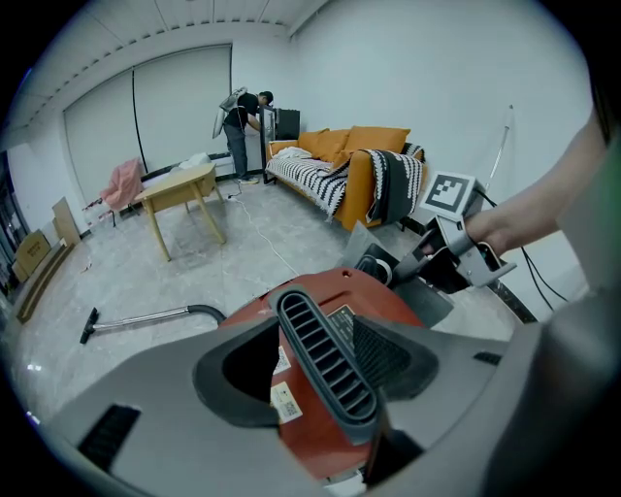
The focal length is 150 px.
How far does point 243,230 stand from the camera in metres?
1.04

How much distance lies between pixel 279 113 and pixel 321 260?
2179 millimetres

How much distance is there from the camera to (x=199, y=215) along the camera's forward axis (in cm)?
126.5

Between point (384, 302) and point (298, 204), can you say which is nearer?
point (384, 302)

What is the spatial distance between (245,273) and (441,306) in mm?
787

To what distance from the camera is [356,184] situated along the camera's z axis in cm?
61.8

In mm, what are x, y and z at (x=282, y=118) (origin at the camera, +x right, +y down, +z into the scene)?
(-427, -1848, 1680)

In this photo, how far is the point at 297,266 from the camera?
0.78 meters

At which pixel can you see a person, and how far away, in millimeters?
(238, 121), 1537 millimeters

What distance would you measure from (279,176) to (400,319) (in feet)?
5.33

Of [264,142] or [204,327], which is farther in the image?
[264,142]

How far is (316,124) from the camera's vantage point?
5.649 feet

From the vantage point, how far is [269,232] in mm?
1026

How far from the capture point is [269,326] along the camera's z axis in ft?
0.24

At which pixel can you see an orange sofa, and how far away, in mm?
(359, 165), 561 mm

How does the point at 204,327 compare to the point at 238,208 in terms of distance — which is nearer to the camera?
the point at 204,327

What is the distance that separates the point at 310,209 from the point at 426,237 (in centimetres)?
122.5

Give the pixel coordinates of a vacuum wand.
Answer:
[146,319]

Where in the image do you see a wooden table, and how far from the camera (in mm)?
[184,190], 627 mm

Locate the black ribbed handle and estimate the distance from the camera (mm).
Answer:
(326, 358), 77 mm

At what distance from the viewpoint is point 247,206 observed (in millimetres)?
1386

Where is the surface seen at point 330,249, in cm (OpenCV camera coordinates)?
(10.9, 1.4, 89.3)
